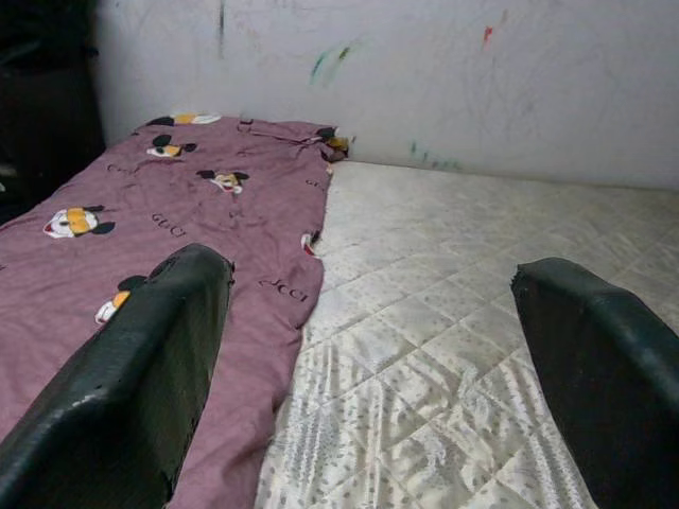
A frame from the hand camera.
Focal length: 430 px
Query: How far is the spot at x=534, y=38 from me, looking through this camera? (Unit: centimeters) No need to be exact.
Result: About 115 cm.
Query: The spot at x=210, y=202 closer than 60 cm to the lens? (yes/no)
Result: no
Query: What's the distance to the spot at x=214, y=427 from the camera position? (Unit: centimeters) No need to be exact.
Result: Close to 48 cm.
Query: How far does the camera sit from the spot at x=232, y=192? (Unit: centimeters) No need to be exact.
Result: 101 cm from the camera.
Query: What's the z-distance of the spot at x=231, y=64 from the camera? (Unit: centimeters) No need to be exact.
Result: 124 cm, roughly.
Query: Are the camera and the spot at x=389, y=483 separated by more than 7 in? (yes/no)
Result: yes
